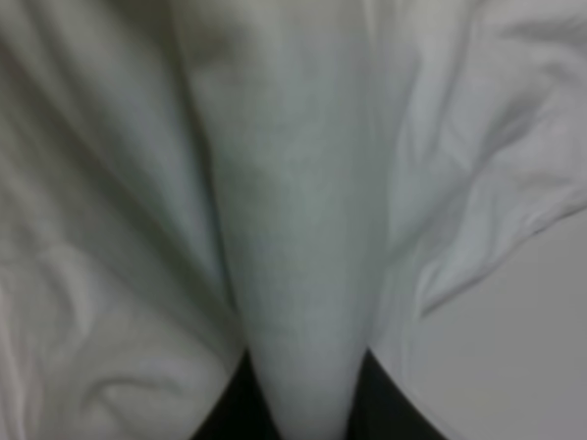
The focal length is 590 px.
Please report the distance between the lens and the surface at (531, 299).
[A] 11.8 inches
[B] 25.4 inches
A

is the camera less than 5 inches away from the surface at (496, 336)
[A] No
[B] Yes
A

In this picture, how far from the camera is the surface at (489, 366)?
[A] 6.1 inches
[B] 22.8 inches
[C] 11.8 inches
C

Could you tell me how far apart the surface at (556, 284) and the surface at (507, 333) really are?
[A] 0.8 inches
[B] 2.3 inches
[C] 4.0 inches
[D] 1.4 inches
D

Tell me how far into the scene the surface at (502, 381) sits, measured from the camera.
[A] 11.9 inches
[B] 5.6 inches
A

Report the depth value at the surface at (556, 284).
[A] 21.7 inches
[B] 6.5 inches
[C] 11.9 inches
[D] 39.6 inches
C

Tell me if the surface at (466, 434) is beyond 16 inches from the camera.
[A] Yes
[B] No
B

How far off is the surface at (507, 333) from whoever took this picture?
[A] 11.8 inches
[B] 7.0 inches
A

